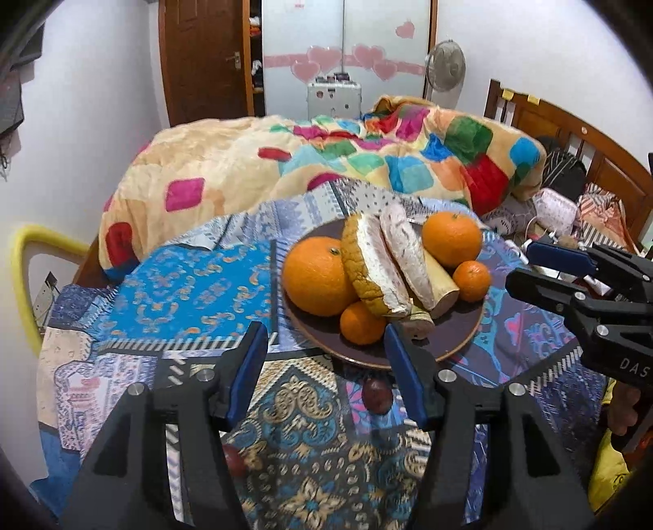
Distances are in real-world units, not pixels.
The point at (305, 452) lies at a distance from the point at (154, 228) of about 517 mm.
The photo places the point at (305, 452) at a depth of 132 mm.
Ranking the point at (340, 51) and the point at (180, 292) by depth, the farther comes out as the point at (340, 51).
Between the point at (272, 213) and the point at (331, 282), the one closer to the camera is the point at (331, 282).
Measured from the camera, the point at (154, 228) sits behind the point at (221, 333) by 245 mm.
